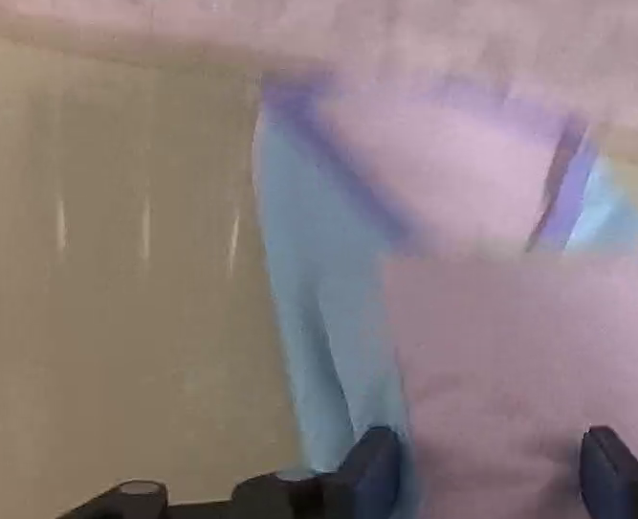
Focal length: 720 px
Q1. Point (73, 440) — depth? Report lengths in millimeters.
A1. That's 170 millimeters.

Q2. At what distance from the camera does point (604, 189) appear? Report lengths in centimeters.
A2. It's about 29.6 centimeters away.

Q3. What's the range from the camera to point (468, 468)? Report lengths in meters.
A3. Close to 0.149 meters.

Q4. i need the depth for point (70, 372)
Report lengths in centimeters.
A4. The camera is 18.6 centimeters from point (70, 372).

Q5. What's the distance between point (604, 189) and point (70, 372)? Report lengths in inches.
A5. About 9.1 inches, straight-line.

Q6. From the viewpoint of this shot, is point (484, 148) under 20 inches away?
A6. Yes.

